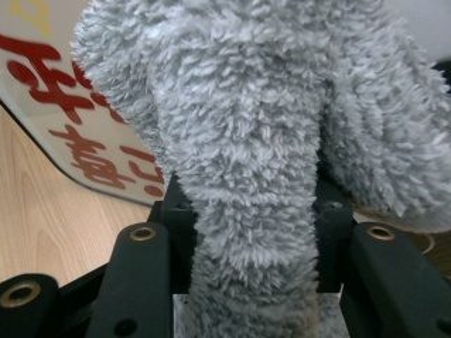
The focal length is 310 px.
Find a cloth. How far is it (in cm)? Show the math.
Location: (259, 126)
Edges: (180, 176), (444, 81)
Size in the image = √((444 − 180)² + (176 − 81)²) = 281 px
Physical size ≈ 6.2 cm
Depth = focal length × physical size ÷ size in the image = 310 × 6.2 ÷ 281 = 6.8 cm
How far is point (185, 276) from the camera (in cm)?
7.9
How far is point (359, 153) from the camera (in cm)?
7.5
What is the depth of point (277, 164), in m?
0.069
